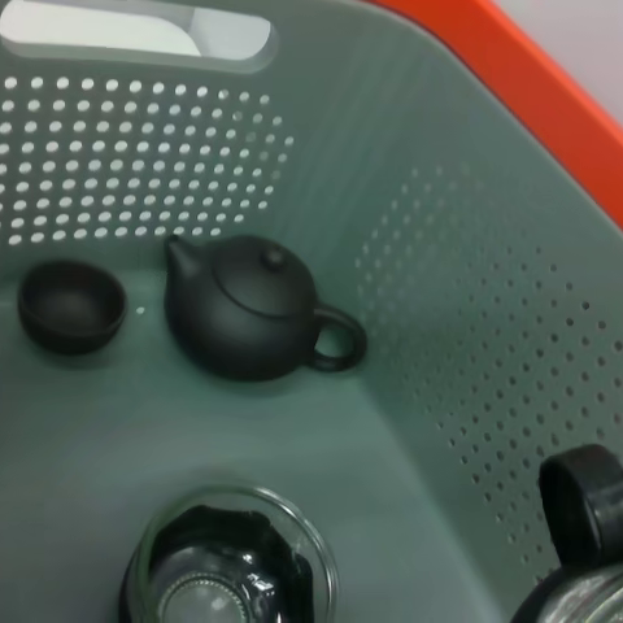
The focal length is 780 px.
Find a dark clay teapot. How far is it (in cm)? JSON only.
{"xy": [245, 314], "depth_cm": 38.3}
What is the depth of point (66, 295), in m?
0.378
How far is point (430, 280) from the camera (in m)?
0.388
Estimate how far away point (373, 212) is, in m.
0.413
